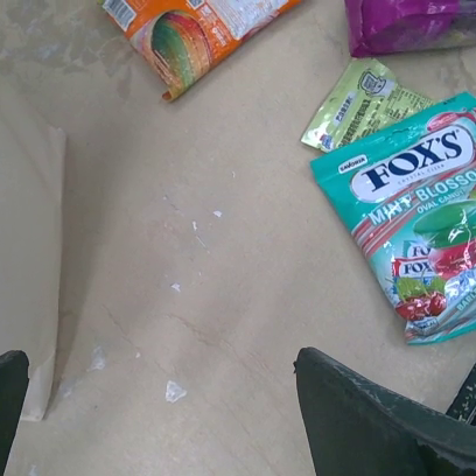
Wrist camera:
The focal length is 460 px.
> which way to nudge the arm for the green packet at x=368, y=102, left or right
right
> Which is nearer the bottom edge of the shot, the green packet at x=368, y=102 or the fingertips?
the fingertips
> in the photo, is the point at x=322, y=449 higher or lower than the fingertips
lower
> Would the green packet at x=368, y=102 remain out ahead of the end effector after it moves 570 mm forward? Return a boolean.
false
